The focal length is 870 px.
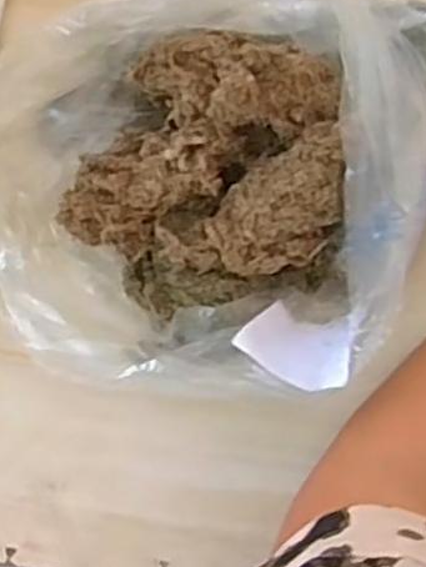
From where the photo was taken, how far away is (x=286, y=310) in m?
0.39

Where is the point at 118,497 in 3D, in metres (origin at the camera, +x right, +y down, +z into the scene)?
(-0.043, 0.097, 0.400)

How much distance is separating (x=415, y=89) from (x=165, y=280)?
13.2 cm

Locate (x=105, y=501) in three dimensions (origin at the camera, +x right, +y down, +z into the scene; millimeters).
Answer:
(-49, 98, 400)

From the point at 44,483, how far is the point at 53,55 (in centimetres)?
19.2

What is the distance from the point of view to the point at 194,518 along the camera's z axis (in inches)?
15.59

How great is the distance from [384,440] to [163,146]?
0.499 feet

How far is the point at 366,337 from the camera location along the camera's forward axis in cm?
33.8

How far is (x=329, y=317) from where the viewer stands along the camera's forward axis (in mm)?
382

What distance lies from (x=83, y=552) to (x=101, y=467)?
0.122ft

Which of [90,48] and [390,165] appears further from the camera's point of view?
[90,48]

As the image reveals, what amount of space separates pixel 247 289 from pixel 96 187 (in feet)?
0.26

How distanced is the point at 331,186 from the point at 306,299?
2.37 inches

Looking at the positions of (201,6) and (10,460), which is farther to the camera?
(10,460)

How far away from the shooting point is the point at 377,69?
349 mm

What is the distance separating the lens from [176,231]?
374mm

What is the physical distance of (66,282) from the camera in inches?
14.89

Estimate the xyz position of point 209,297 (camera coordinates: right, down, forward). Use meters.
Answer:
(-0.002, 0.006, 0.374)

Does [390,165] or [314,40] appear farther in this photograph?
[314,40]

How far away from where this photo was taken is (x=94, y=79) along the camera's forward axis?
0.39m

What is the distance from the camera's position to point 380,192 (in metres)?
0.34
